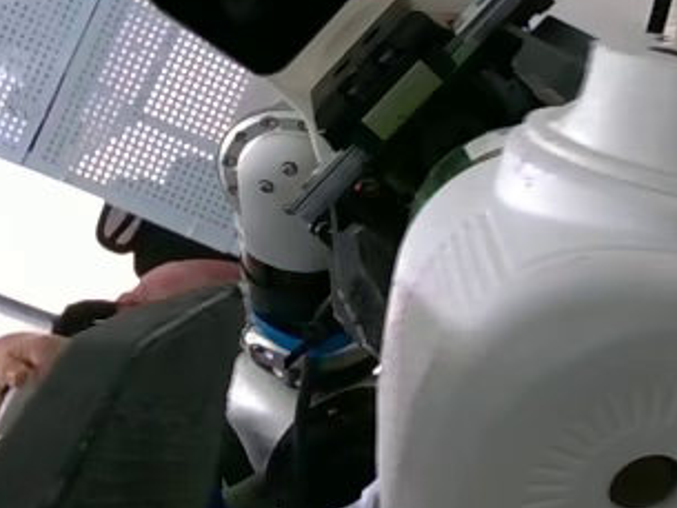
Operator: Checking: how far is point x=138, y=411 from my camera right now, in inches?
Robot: 3.0 in.
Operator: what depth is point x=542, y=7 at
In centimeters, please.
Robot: 19.0 cm.
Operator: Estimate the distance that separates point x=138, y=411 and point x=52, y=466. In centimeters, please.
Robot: 1.1 cm.
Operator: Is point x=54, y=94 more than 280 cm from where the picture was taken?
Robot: Nope.
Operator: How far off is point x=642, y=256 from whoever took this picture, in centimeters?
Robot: 7.7 cm.
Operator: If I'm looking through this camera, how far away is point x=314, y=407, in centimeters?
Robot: 36.0 cm.
